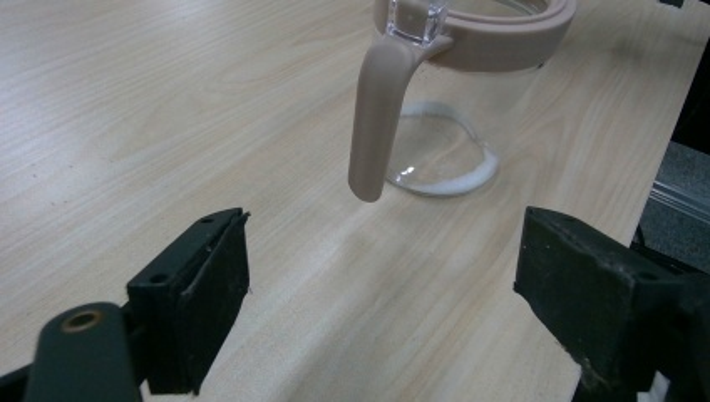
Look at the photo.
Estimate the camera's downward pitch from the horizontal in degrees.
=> 51 degrees
